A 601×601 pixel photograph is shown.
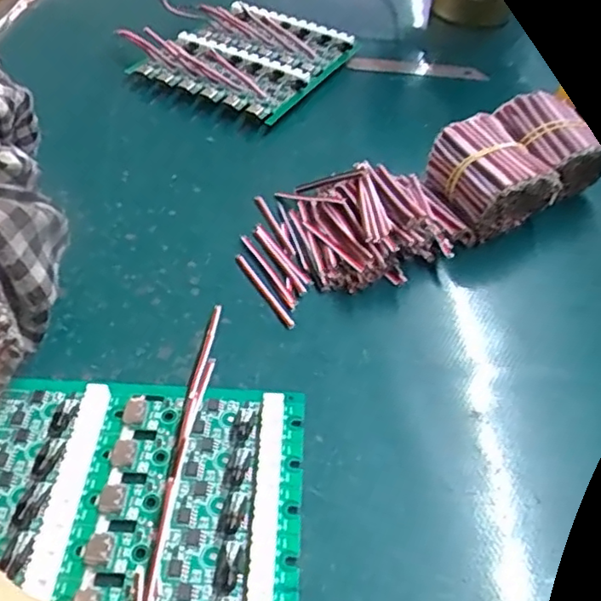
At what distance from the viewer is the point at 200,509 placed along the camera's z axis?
192 millimetres

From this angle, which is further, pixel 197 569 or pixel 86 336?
pixel 86 336

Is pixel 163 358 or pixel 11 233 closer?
pixel 11 233

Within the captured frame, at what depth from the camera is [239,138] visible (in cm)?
34.3

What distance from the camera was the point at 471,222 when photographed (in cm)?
27.4

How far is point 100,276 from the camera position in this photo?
265 millimetres

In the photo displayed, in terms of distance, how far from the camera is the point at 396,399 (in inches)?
8.96

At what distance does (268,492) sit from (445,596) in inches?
2.43

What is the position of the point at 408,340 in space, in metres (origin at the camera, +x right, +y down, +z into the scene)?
(0.044, 0.017, 0.245)

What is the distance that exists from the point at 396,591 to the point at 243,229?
0.17m

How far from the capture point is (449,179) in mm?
285

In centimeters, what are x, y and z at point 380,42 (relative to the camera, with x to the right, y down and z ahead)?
(5.5, -17.9, 41.6)

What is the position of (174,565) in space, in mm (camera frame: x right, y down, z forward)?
(-38, 79, 179)

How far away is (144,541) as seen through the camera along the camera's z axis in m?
0.18

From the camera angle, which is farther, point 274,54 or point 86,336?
point 274,54

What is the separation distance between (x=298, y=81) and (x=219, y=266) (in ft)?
0.50

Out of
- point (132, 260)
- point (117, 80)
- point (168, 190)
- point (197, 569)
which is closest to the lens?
point (197, 569)

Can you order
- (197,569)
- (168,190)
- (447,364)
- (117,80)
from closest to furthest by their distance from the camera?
(197,569) → (447,364) → (168,190) → (117,80)

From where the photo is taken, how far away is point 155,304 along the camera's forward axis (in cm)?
25.4

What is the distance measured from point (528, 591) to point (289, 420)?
92 mm

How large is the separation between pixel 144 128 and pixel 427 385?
0.740 ft

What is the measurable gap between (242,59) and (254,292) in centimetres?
18.9

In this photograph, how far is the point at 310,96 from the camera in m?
0.37
